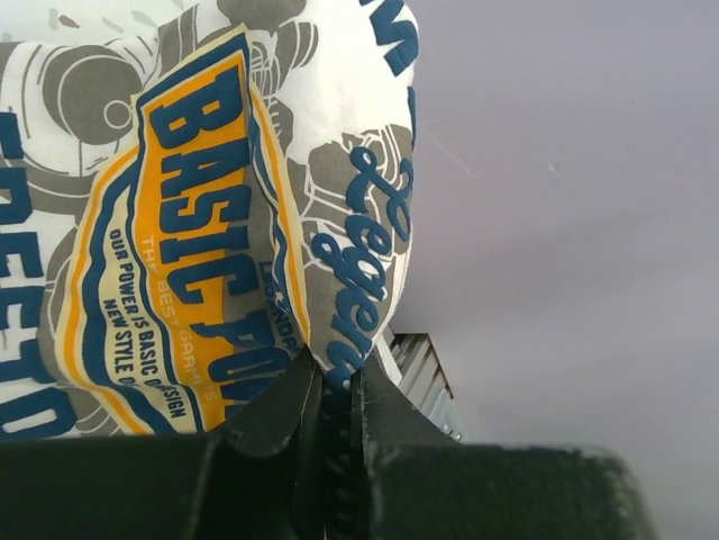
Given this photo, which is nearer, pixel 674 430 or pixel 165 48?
pixel 165 48

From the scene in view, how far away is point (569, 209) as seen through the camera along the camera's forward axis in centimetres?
32.6

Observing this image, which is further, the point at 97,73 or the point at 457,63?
the point at 457,63

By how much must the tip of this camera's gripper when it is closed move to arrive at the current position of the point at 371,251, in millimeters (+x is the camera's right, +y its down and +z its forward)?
(9, -30, -29)

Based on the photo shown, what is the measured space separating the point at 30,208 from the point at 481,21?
27.2 centimetres

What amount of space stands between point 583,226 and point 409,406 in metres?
0.293

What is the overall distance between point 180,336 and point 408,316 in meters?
0.321

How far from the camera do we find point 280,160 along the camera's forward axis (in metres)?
0.125

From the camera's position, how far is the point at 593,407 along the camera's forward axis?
0.430 metres

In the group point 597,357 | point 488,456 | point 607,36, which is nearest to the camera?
point 488,456

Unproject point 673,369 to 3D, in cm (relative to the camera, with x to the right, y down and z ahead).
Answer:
(25.8, 8.1, 36.5)

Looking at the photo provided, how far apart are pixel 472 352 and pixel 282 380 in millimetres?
384

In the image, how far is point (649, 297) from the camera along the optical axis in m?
0.337

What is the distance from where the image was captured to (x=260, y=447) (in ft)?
0.210

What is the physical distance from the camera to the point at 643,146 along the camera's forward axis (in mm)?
281

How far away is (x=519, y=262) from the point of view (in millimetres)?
370

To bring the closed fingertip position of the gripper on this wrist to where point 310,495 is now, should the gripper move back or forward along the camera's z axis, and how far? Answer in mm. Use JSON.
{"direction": "back", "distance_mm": 61}

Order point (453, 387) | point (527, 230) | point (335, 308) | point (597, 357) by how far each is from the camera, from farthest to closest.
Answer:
point (453, 387)
point (597, 357)
point (527, 230)
point (335, 308)

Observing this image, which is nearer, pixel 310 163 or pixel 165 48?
pixel 310 163

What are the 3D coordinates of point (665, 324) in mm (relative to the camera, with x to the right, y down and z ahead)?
(237, 40, 344)

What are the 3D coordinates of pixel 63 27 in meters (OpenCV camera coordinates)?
(-0.150, -0.122, 0.214)

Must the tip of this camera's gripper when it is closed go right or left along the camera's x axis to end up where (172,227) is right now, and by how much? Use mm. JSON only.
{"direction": "left", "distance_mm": 69}

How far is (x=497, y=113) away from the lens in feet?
1.013

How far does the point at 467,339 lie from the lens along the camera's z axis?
45.0cm

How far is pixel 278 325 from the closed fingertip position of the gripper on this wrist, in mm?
28

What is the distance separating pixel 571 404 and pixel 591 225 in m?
0.207

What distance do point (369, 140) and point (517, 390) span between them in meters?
0.407
